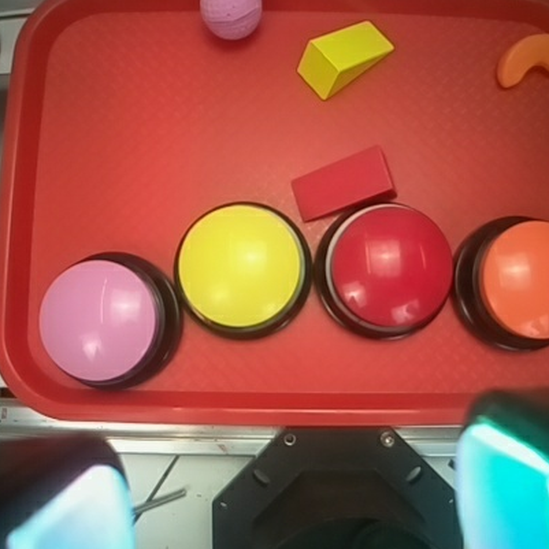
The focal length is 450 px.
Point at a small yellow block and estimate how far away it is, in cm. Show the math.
Location: (345, 58)
Opposite edges: (304, 81), (375, 28)
Size in pixels = sqrt((375 - 304)^2 + (81 - 28)^2) = 89 px
Physical size: about 6.3 cm
Distance = focal length * physical size / size in pixels = 450 * 6.3 / 89 = 31.9 cm
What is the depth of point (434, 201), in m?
0.306
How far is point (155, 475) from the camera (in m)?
0.294
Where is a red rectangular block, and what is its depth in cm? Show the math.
Location: (342, 182)
Opposite edges: (294, 198), (388, 171)
Size in pixels = sqrt((388 - 294)^2 + (198 - 171)^2) = 98 px
Physical size: about 6.2 cm
Distance = focal length * physical size / size in pixels = 450 * 6.2 / 98 = 28.5 cm
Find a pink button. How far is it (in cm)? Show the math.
Location: (100, 321)
Opposite edges: (54, 280), (142, 361)
Size in pixels = sqrt((142 - 54)^2 + (361 - 280)^2) = 120 px
Physical size: about 7.1 cm
Distance = focal length * physical size / size in pixels = 450 * 7.1 / 120 = 26.6 cm
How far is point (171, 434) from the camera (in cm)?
29.3
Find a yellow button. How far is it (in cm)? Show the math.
Location: (241, 267)
Opposite edges: (208, 213), (279, 326)
Size in pixels = sqrt((279 - 208)^2 + (326 - 213)^2) = 133 px
Physical size: about 7.9 cm
Distance = focal length * physical size / size in pixels = 450 * 7.9 / 133 = 26.7 cm
